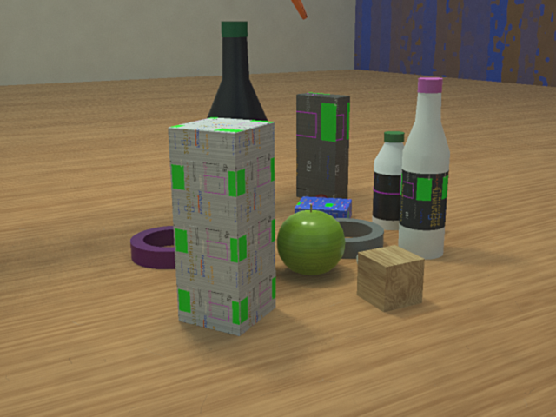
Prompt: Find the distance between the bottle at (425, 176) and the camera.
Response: 80.2 cm

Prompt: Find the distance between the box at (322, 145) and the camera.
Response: 107.6 cm

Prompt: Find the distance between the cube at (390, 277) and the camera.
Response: 67.1 cm

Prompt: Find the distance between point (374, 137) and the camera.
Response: 174.5 cm

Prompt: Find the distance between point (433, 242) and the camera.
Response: 82.7 cm

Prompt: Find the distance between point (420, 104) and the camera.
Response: 79.9 cm

